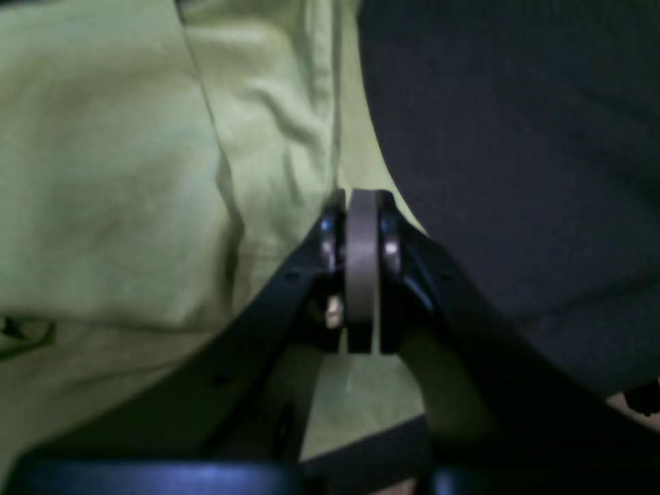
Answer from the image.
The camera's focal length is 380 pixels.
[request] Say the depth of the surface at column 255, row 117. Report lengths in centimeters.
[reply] 17.6
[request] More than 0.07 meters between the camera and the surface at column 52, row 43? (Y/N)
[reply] Y.
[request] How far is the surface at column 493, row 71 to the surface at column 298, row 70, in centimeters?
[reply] 9.7
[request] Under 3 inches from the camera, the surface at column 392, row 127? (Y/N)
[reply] N.
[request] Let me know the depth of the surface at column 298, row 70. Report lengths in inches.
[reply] 7.0
